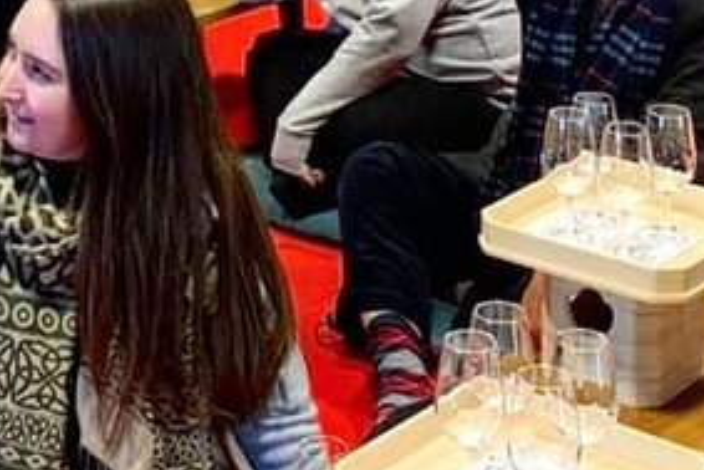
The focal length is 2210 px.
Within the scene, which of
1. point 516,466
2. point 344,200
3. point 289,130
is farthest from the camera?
point 289,130

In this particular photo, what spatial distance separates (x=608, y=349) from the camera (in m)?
2.23

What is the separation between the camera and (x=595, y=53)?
3.53m

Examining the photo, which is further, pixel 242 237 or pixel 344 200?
pixel 344 200

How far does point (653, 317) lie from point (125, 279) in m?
0.70

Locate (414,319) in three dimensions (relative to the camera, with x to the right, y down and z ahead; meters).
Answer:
(0.11, 0.14, 3.81)

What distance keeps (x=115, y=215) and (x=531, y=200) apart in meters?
0.74

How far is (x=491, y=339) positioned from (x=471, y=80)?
88.0 inches

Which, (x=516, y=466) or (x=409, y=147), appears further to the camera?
(x=409, y=147)

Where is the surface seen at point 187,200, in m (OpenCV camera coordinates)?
(-0.18, -0.04, 2.44)

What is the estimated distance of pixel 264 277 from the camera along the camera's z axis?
253 centimetres

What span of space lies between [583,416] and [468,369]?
122mm

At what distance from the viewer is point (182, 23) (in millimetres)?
2409

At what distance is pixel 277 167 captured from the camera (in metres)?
4.62

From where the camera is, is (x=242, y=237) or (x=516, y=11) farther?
(x=516, y=11)

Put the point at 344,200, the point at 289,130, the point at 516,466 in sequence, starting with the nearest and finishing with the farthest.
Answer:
the point at 516,466 → the point at 344,200 → the point at 289,130

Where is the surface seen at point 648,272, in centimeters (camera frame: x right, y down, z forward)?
(36, 5, 273)

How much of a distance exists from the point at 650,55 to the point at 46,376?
137 centimetres

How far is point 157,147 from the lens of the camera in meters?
2.42

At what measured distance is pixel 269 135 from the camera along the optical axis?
4.98 meters

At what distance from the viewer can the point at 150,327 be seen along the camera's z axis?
244 centimetres

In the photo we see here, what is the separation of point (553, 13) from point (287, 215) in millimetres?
1225

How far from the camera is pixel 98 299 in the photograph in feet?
7.96
